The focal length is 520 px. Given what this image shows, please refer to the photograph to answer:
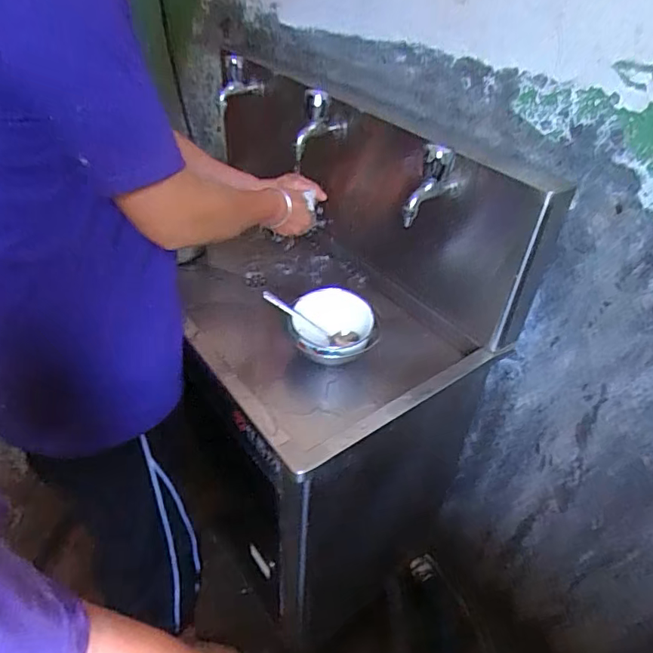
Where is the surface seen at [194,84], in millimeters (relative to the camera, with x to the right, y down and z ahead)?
(-380, -696, 1484)

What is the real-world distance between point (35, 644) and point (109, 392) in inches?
23.03

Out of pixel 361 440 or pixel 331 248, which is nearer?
pixel 361 440

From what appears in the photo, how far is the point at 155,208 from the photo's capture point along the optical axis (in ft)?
1.885

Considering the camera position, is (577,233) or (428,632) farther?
(428,632)

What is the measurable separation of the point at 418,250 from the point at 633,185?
0.381 meters

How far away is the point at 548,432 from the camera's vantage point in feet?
2.873

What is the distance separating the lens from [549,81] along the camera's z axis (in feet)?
2.087

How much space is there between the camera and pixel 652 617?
0.862 metres

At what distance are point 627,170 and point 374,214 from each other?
430 mm

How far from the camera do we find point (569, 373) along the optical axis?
793 millimetres

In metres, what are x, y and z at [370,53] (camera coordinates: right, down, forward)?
(0.072, -0.448, 0.847)

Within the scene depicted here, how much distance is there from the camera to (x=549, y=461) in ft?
2.946

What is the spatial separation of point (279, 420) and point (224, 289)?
15.51 inches

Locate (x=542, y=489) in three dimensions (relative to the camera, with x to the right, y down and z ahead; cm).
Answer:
(39.3, 29.7, 93.8)

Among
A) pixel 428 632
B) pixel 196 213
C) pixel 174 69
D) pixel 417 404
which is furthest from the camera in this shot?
pixel 174 69

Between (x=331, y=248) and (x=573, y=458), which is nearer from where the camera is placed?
(x=573, y=458)

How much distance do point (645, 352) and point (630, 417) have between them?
0.112m

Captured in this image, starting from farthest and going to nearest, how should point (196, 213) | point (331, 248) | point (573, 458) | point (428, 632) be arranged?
1. point (428, 632)
2. point (331, 248)
3. point (573, 458)
4. point (196, 213)

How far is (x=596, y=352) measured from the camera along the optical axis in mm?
740

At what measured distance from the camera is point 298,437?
63.0cm

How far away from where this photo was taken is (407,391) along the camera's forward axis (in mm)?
690

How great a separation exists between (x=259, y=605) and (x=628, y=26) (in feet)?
4.386
